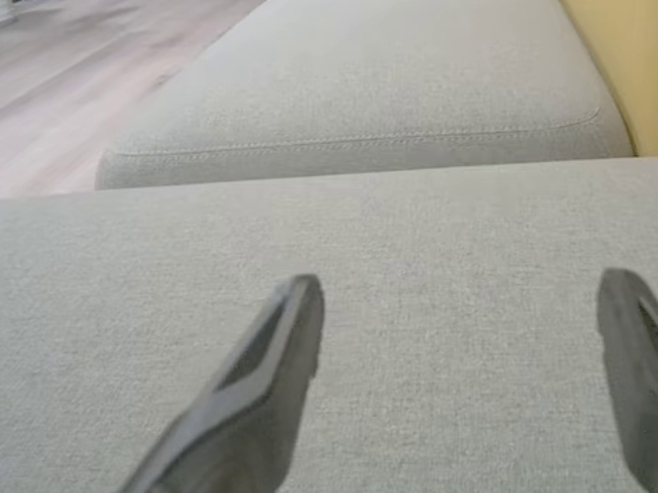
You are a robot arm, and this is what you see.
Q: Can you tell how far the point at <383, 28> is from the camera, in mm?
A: 885
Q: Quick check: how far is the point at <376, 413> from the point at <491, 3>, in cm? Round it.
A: 84
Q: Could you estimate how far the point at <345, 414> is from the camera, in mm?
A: 275
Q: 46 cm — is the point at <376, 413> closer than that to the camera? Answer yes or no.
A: Yes
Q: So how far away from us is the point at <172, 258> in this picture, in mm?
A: 413
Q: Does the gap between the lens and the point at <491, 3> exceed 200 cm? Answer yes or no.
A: No
